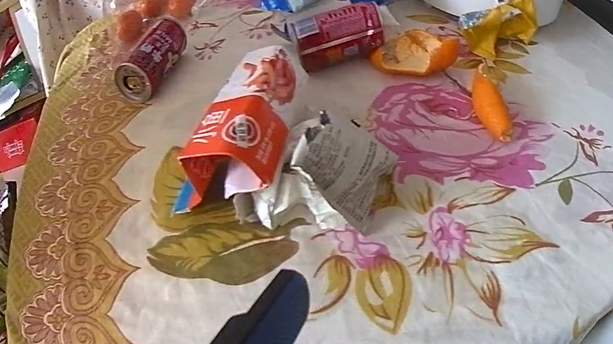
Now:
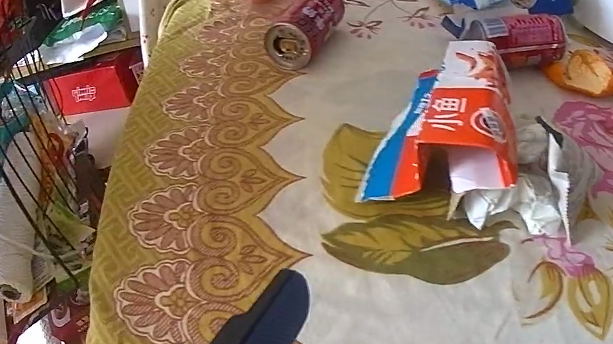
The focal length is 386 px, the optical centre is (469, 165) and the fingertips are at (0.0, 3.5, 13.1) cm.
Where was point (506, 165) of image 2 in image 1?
[255, 167]
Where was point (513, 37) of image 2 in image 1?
[324, 33]
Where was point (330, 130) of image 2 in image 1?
[163, 154]
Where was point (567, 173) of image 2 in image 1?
[308, 167]
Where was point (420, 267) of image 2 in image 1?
[218, 270]
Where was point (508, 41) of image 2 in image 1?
[319, 37]
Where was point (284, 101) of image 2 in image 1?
[132, 133]
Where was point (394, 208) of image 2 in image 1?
[204, 218]
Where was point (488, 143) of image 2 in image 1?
[230, 149]
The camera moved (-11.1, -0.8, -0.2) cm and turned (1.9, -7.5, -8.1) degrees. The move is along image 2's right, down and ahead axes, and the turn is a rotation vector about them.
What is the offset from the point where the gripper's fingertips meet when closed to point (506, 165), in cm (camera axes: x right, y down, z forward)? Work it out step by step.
Same point in image 1: (255, 167)
Lens distortion: too large to triangulate
Depth by eye: about 20.1 cm
Right of the camera = (x - centre x) * depth / focal length = (506 - 469) * 20.1 / 386 = 1.9 cm
Down from the camera = (y - centre y) * depth / focal length = (165 - 165) * 20.1 / 386 = 0.0 cm
Offset = (right, down, depth) - fingertips = (1.9, 0.0, 20.1) - (0.0, 3.5, 13.1) = (1.9, -3.5, 7.0) cm
Is that point where the fingertips would close? no
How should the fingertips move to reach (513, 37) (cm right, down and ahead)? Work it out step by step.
Same point in image 1: (324, 33)
Lens distortion: too large to triangulate
Depth by eye: about 33.7 cm
Right of the camera: about 4.0 cm
Down from the camera: about -11.6 cm
Offset = (right, down, depth) - fingertips = (4.0, -11.6, 33.7) - (0.0, 3.5, 13.1) = (4.0, -15.1, 20.6) cm
Is that point where the fingertips would close? no
